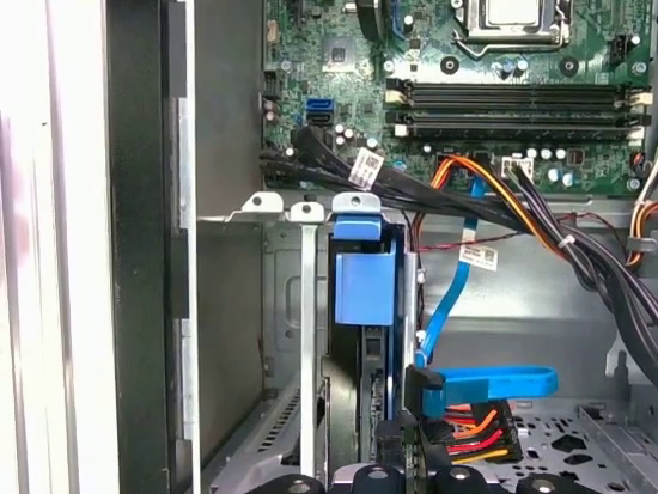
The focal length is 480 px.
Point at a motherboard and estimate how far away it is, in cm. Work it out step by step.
Pixel: (506, 67)
Endpoints: (266, 73), (649, 81)
Span in the image = sqrt((649 - 266)**2 + (81 - 73)**2) = 383 px
Actual span ~ 24.2 cm
Distance from the camera = focal length * actual span / span in the image = 480 * 24.2 / 383 = 30.3 cm
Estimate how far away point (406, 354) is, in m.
0.186
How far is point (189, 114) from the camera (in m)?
0.162
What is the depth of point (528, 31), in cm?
29.3
